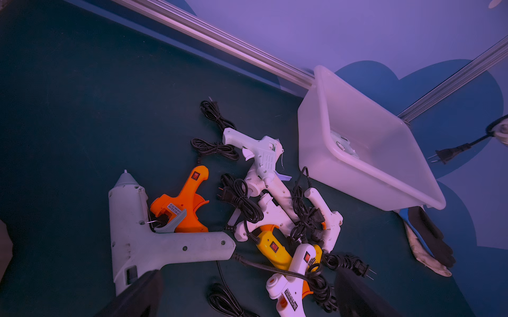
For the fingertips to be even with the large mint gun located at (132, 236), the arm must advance 3.4 in.
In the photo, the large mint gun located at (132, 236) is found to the left of the gripper.
